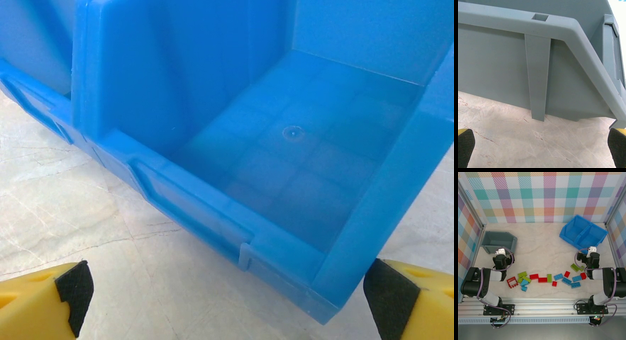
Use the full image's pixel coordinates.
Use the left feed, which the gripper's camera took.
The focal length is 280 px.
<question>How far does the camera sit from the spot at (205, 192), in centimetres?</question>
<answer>Looks like 12.3 centimetres.</answer>
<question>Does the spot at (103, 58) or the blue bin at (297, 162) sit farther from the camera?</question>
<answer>The more distant is the blue bin at (297, 162).</answer>
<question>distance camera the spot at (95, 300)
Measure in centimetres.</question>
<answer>The depth is 15.3 centimetres.</answer>
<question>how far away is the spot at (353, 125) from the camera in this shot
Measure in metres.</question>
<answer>0.217 metres.</answer>
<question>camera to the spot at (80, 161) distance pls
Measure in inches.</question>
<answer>Approximately 8.7 inches.</answer>
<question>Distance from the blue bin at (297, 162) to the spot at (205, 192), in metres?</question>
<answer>It's about 0.099 metres.</answer>
